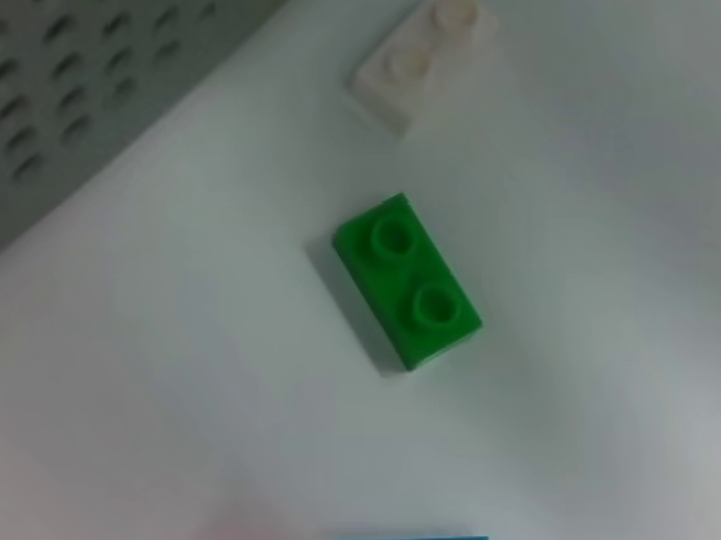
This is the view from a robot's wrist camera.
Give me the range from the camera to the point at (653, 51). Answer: About 246 mm.
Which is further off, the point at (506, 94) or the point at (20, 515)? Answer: The point at (506, 94).
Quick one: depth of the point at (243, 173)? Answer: About 221 mm.
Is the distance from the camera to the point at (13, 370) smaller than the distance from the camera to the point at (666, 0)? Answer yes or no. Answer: Yes.
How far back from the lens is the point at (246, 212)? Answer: About 219 mm.
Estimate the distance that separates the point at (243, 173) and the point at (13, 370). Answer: About 59 mm.
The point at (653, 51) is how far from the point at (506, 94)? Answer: About 36 mm.
